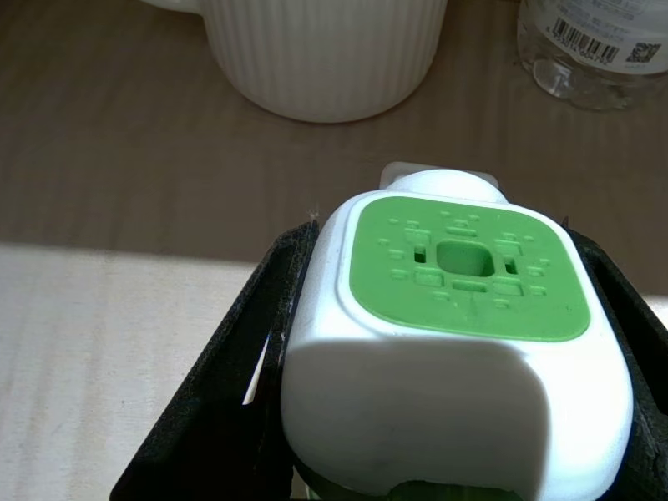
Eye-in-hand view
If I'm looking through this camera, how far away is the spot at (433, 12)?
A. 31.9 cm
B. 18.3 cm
B. 18.3 cm
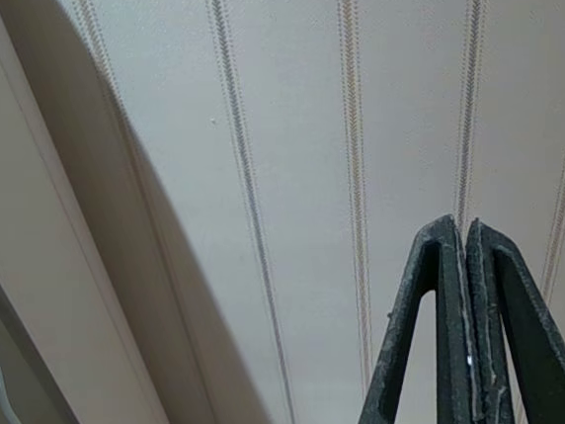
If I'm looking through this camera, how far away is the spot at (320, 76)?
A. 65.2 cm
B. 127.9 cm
A. 65.2 cm
